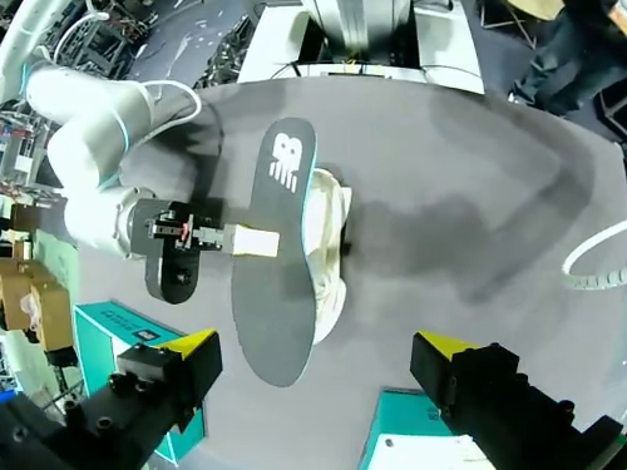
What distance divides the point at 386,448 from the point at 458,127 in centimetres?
66.7

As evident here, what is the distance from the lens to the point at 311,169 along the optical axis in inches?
9.53

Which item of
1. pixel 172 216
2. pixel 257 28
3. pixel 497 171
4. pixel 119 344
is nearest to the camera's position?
pixel 172 216

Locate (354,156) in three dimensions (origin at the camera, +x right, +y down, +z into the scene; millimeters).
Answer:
(75, -147, 475)

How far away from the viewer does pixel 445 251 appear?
1.393 feet

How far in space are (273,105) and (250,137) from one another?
0.282 ft

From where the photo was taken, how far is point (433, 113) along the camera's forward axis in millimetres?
445

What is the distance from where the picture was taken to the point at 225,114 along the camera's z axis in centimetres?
54.9

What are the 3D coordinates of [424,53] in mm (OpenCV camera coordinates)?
(356, -604, 668)

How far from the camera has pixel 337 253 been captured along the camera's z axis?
39.0 cm

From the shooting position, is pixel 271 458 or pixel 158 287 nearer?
pixel 158 287

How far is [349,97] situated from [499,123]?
1.052 ft

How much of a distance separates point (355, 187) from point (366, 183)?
0.022 meters

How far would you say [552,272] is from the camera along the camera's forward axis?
1.192ft

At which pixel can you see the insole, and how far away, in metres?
(275, 306), 0.236 metres

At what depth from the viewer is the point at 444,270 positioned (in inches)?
16.64

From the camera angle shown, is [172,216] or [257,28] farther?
[257,28]

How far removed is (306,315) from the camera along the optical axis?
0.226 metres
